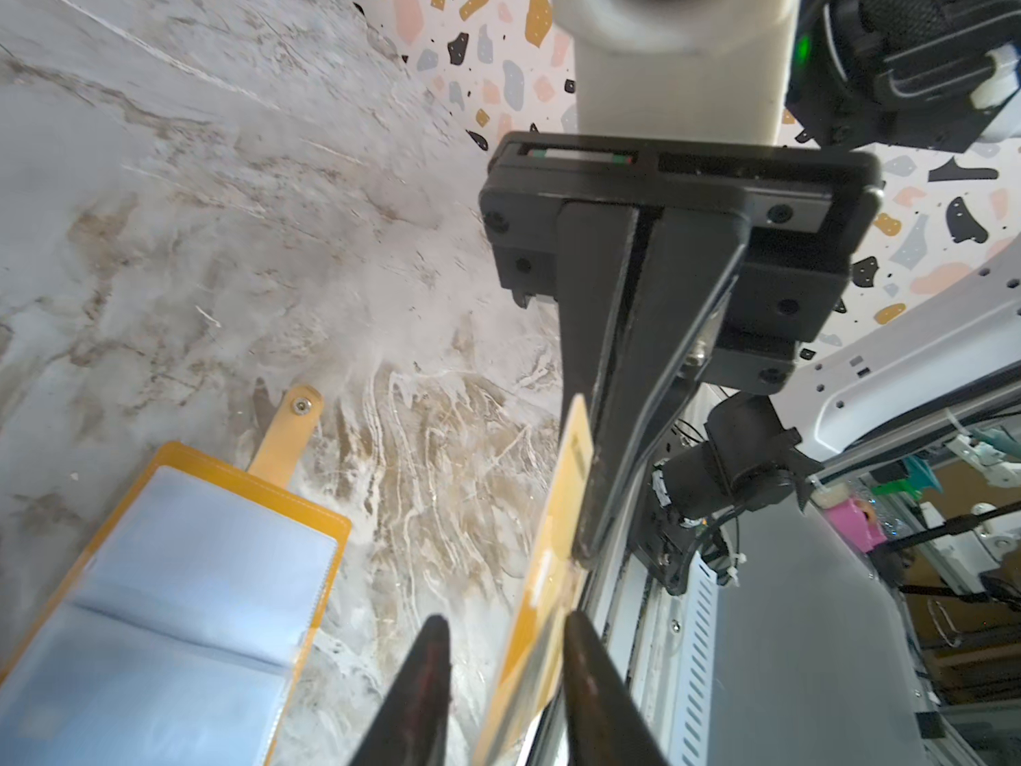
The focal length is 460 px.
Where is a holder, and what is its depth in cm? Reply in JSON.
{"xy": [155, 625], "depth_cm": 19.6}
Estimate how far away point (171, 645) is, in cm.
19.5
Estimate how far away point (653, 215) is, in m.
0.119
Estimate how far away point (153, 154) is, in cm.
32.3
